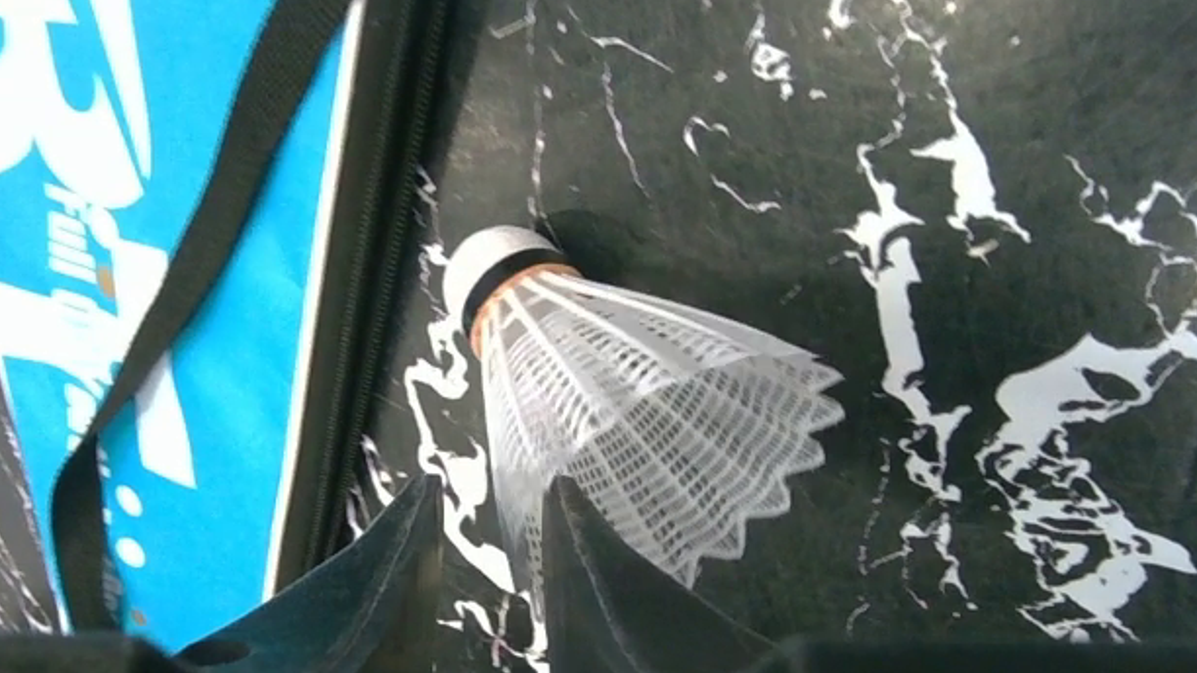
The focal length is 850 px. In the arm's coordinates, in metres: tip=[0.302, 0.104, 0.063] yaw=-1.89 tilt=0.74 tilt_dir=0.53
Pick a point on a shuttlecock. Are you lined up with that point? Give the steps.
Shuttlecock: at (638, 405)
Spot straight below the gripper: (625, 399)
Gap right in the image ≈ 0.020 m
Gap up in the image ≈ 0.017 m
Image right, in the arm's axes = (cos(yaw), sin(yaw)) = (cos(-1.89), sin(-1.89)) = (-0.314, -0.949)
Image up, in the arm's axes = (-sin(yaw), cos(yaw)) = (0.949, -0.314)
Move = gap right × image right + gap up × image up = 0.020 × (-0.314, -0.949) + 0.017 × (0.949, -0.314) = (0.010, -0.024) m
New position = tip + move = (0.302, 0.104) + (0.010, -0.024) = (0.312, 0.080) m
Distance to move = √(0.010² + (-0.024)²) = 0.026 m
Lined up (within 0.02 m)? 0.026 ≥ 0.02, so no
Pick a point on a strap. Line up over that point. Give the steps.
Strap: at (257, 161)
Spot straight below the gripper: (625, 399)
Gap right in the image ≈ -0.093 m
Gap up in the image ≈ 0.046 m
Image right, in the arm's axes = (cos(yaw), sin(yaw)) = (cos(-1.89), sin(-1.89)) = (-0.314, -0.949)
Image up, in the arm's axes = (-sin(yaw), cos(yaw)) = (0.949, -0.314)
Move = gap right × image right + gap up × image up = -0.093 × (-0.314, -0.949) + 0.046 × (0.949, -0.314) = (0.073, 0.074) m
New position = tip + move = (0.302, 0.104) + (0.073, 0.074) = (0.375, 0.178) m
Distance to move = √(0.073² + 0.074²) = 0.104 m
Lined up already (within 0.02 m)? 0.104 ≥ 0.02, so no
